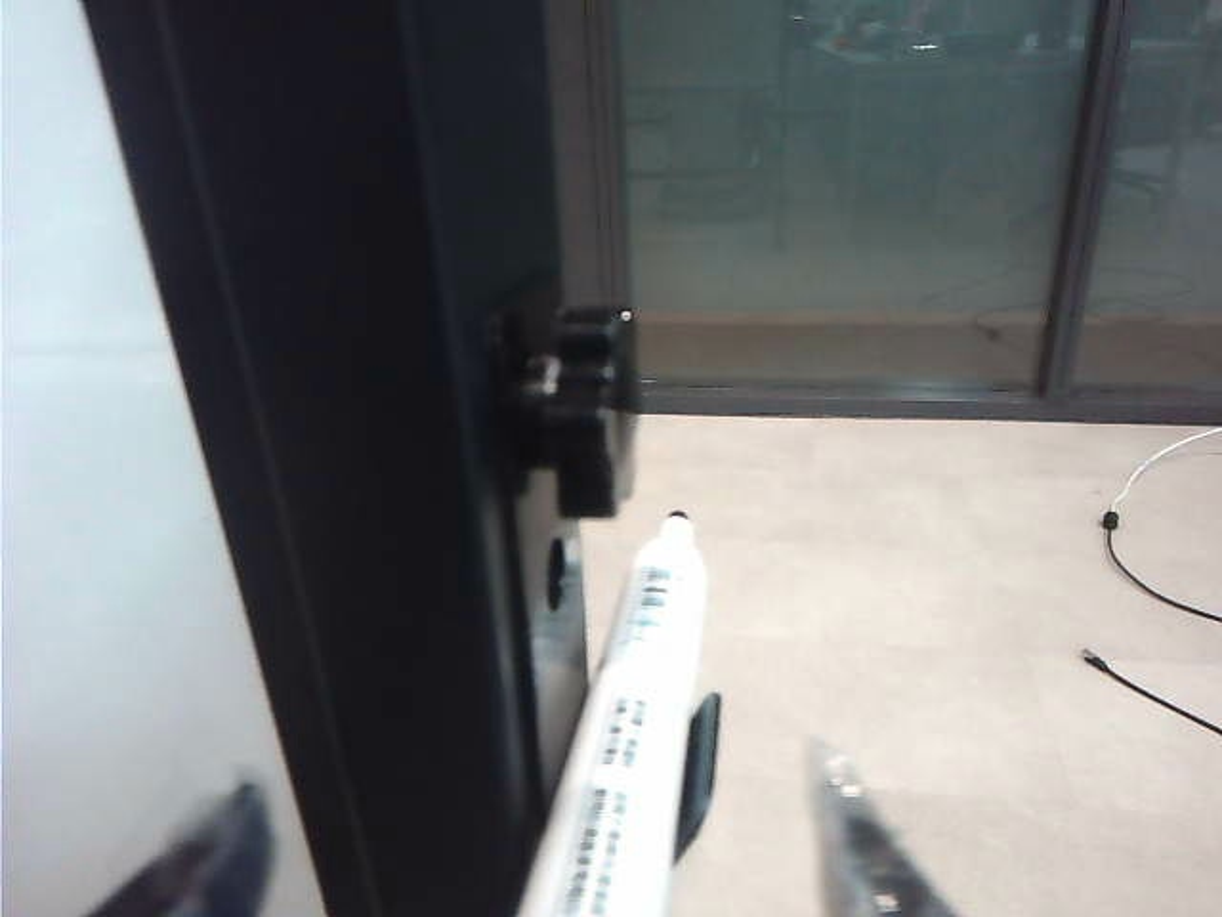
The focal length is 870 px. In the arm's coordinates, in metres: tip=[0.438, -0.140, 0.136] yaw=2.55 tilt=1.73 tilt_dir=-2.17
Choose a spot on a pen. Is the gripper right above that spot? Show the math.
Pen: at (631, 738)
Spot straight below the gripper: (540, 793)
Offset right in the picture ≈ 0.010 m
Offset up in the picture ≈ 0.012 m
Picture right, in the arm's axes = (cos(yaw), sin(yaw)) = (cos(2.55), sin(2.55)) = (-0.830, 0.558)
Picture up, in the arm's axes = (-sin(yaw), cos(yaw)) = (-0.558, -0.830)
Move = offset right * picture right + offset up * picture up = 0.010 * (-0.830, 0.558) + 0.012 * (-0.558, -0.830) = (-0.015, -0.004) m
Target = tip + move = (0.438, -0.140) + (-0.015, -0.004) = (0.423, -0.144) m
Distance to move = sqrt((-0.015)^2 + (-0.004)^2) = 0.016 m
Lined up (within 0.02 m)? 0.016 < 0.02, so yes
